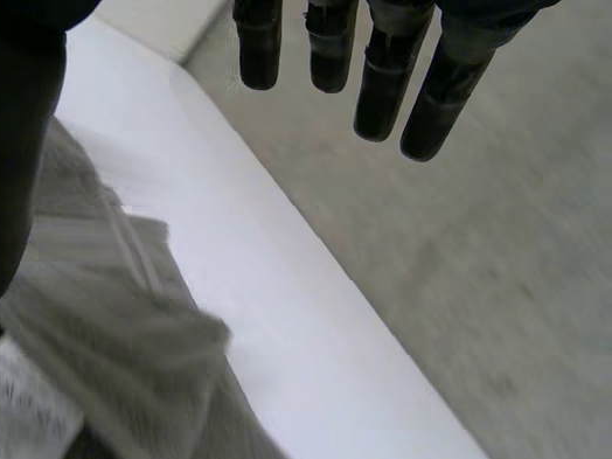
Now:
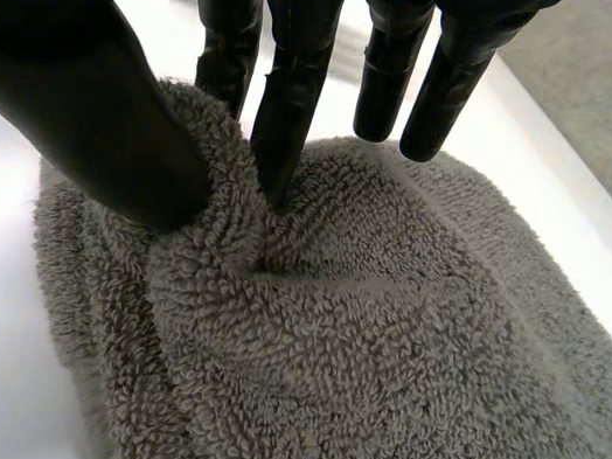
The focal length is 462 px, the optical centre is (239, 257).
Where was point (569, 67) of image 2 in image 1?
[289, 146]
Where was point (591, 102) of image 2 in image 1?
[308, 175]
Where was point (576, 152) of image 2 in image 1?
[303, 218]
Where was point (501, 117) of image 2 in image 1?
[228, 191]
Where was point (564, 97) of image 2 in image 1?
[289, 171]
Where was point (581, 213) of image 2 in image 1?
[299, 274]
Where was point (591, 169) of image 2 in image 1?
[316, 233]
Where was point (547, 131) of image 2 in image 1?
[276, 201]
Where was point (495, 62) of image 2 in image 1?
[233, 140]
